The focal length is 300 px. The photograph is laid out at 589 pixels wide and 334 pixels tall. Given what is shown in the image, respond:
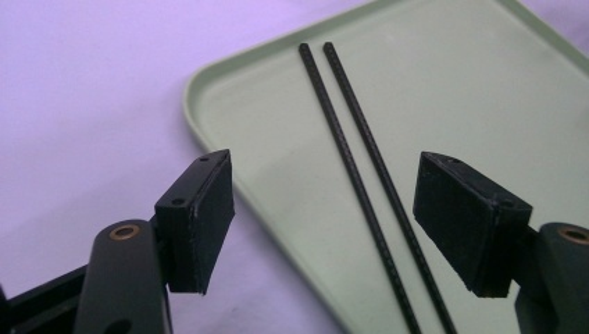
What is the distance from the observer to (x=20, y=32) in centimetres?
17.0

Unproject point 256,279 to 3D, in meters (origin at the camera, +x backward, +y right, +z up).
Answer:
(-0.146, -0.019, -0.054)

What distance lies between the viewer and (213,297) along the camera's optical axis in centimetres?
13.7

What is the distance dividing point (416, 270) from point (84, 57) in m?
0.224

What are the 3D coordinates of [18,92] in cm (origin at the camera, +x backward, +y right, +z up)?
(-15.4, -14.2, 3.9)

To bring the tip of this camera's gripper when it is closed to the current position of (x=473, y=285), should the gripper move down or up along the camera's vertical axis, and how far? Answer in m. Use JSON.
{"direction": "down", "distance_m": 0.029}

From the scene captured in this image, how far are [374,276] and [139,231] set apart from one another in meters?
0.124

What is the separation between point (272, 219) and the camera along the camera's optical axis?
0.157m

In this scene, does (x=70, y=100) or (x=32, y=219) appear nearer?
(x=32, y=219)

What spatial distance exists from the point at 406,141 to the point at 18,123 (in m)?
0.221

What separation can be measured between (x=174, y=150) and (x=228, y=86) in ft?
0.173

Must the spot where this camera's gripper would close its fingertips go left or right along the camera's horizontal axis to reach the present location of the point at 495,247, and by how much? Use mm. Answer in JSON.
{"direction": "right", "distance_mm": 38}

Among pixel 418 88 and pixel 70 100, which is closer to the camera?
pixel 70 100

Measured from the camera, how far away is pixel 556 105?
279 millimetres

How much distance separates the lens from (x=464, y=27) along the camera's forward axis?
0.978 feet

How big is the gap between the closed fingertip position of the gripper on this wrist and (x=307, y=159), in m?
0.067

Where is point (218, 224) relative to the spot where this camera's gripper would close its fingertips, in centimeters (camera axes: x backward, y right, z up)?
(2.3, -3.2, -1.5)

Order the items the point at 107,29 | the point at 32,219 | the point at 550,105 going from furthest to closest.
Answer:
the point at 550,105
the point at 107,29
the point at 32,219

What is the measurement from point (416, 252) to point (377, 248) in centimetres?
2.4

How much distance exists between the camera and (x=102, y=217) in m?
0.138

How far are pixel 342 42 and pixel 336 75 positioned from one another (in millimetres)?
39

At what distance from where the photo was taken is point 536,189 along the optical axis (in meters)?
0.221

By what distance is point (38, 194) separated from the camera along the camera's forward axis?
0.136 metres

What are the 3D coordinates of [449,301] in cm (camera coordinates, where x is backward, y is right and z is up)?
(-16.1, 8.3, -7.2)

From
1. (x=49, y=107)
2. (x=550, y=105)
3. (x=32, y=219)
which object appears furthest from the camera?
(x=550, y=105)

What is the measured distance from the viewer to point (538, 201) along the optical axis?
0.215m
